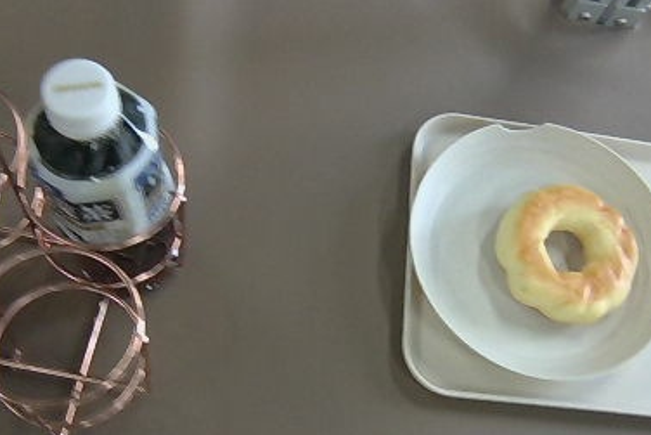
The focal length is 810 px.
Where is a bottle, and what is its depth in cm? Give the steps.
Position in the image: (99, 168)
Edges: (39, 184), (160, 152)
Span in the image = sqrt((160 - 39)**2 + (184 - 152)**2) = 125 px
Actual span ~ 5.7 cm
Distance from the camera = focal length * actual span / span in the image = 810 * 5.7 / 125 = 36.9 cm
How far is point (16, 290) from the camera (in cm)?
52.1
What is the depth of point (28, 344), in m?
0.511
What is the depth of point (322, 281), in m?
0.558
